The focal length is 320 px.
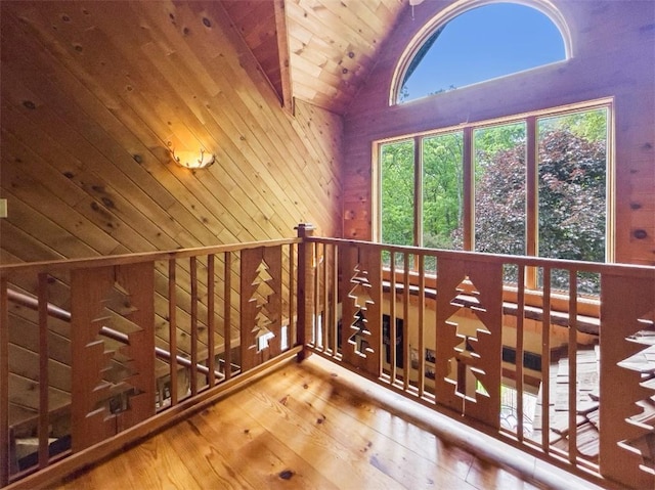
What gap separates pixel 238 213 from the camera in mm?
3314

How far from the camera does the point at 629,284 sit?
1.20m

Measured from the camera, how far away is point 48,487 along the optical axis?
1349 mm

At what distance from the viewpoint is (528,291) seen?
126 inches

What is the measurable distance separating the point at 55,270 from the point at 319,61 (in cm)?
335

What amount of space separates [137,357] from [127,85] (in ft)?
7.13

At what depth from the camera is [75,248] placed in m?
2.38

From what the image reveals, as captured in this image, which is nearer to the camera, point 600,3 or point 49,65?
point 49,65

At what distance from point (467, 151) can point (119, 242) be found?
3.52 meters

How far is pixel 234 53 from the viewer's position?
3164 mm

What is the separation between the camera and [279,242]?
221 centimetres

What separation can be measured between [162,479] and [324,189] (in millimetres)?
3488

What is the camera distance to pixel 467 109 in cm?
345

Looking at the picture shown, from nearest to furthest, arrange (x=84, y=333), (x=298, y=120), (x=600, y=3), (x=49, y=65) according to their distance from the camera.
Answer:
(x=84, y=333), (x=49, y=65), (x=600, y=3), (x=298, y=120)

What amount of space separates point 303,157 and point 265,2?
1559 mm

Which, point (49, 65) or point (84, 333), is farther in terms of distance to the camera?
point (49, 65)

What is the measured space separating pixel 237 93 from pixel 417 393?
308 centimetres

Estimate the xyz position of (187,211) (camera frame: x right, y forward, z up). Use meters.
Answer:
(-1.29, 2.95, 0.31)

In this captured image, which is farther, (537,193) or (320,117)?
(320,117)

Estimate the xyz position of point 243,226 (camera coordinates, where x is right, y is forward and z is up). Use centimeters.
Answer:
(-89, 336, 19)

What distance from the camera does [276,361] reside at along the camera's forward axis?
2287 mm

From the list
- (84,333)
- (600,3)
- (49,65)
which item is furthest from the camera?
(600,3)

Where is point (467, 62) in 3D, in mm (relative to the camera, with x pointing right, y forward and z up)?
(1528, 3506, 1993)
